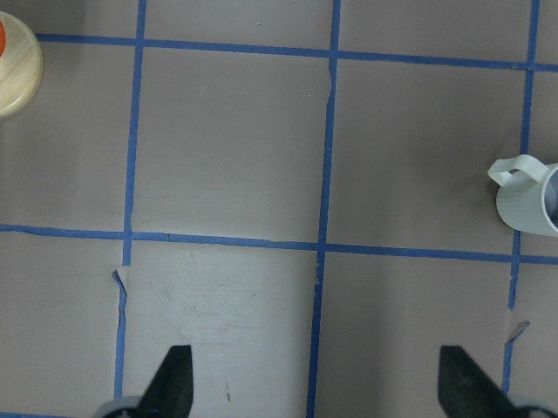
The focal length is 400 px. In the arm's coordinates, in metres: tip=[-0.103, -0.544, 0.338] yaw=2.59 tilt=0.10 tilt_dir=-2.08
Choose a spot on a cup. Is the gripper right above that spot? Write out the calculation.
Cup: pixel (527, 196)
Going straight down, the gripper lands at: (293, 256)
Offset right in the image ≈ 0.248 m
Offset up in the image ≈ 0.069 m
Image right, in the arm's axes = (cos(yaw), sin(yaw)) = (cos(2.59), sin(2.59)) = (-0.852, 0.524)
Image up, in the arm's axes = (-sin(yaw), cos(yaw)) = (-0.524, -0.852)
Move = offset right · image right + offset up · image up = 0.248 · (-0.852, 0.524) + 0.069 · (-0.524, -0.852) = (-0.247, 0.071) m
New position = tip + move = (-0.103, -0.544) + (-0.247, 0.071) = (-0.350, -0.473) m
Distance to move = √((-0.247)² + 0.071²) = 0.257 m
Lined up (within 0.02 m)? 0.257 ≥ 0.02, so no
